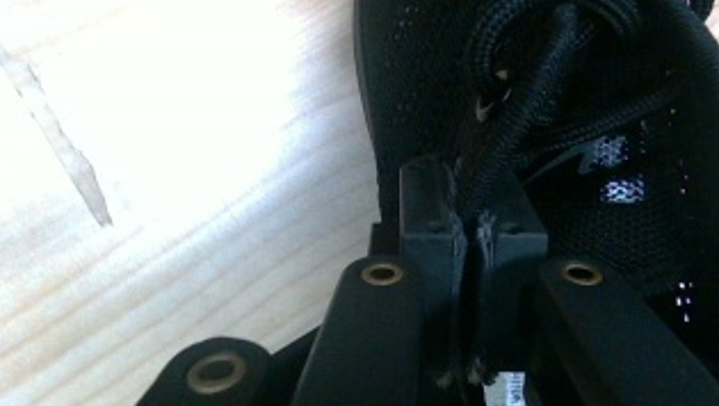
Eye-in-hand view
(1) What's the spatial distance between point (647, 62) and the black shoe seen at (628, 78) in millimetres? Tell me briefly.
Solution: Point (647, 62) and the black shoe seen at (628, 78) sit about 4 mm from each other.
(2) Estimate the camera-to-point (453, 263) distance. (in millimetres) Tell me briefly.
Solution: The range from the camera to point (453, 263) is 81 mm.
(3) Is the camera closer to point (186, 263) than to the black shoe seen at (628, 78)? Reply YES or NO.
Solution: NO
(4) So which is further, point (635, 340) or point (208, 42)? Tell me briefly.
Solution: Of point (635, 340) and point (208, 42), the camera is farther from point (208, 42).
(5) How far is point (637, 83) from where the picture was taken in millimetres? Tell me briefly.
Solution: The estimated depth of point (637, 83) from the camera is 90 mm.
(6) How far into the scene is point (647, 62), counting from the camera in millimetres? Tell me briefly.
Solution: The distance between the lens and point (647, 62) is 88 mm.
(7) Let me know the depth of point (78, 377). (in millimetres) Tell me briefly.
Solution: The depth of point (78, 377) is 180 mm.
